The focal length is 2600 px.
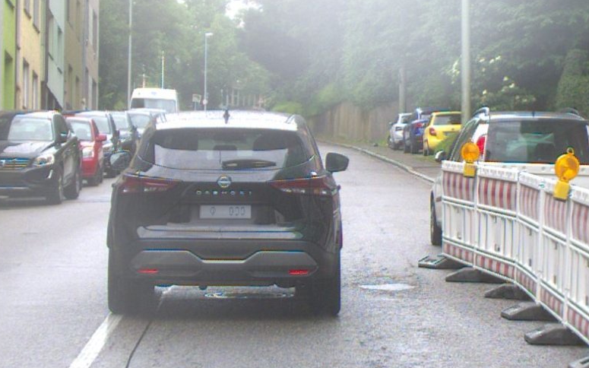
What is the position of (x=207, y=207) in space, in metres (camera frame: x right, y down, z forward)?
(-0.64, 0.18, 19.02)

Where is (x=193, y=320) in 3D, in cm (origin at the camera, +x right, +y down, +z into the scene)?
(-76, 101, 1950)

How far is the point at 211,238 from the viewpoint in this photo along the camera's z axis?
63.5 feet

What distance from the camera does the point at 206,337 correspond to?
1911 centimetres

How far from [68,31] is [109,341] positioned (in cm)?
6147

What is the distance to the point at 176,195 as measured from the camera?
19331 mm

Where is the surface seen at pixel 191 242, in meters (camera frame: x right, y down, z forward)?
(-0.76, 0.43, 19.36)

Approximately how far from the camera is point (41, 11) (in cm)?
7192

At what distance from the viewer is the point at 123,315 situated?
20.1 m

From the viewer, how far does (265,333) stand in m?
18.9

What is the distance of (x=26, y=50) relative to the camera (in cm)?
6659

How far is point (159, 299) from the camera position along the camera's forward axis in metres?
20.0

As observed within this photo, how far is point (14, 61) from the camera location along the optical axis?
6521 cm
